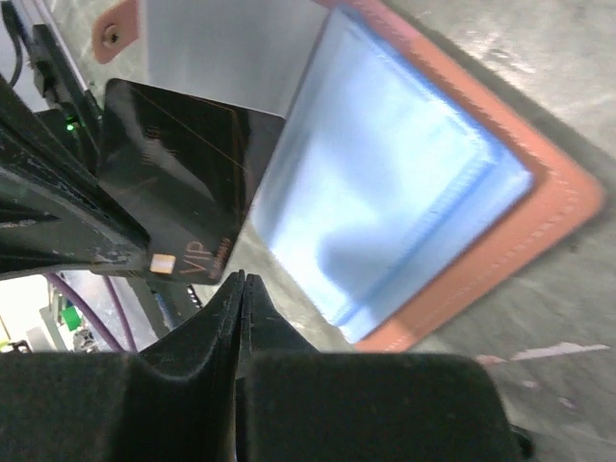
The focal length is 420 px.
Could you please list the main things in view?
A gripper, a card, a layered pad, cables, a grey surface
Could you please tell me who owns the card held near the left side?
I'm sorry, but I can't tell who owns the card from this photo.
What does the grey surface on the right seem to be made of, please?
It seems to be made of concrete or a similar speckled stone-like material.
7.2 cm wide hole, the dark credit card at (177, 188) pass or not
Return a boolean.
True
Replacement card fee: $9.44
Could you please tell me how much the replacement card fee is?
$9.44
